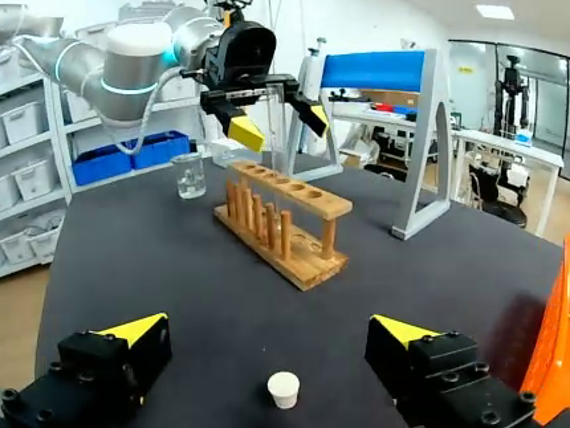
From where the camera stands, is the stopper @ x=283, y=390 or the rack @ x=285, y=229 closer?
stopper
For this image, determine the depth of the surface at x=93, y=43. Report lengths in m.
1.235
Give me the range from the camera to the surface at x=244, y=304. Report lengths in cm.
27.5
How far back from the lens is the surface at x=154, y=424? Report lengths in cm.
14.6
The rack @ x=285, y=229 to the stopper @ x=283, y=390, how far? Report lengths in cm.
17.6
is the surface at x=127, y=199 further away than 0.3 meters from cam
yes
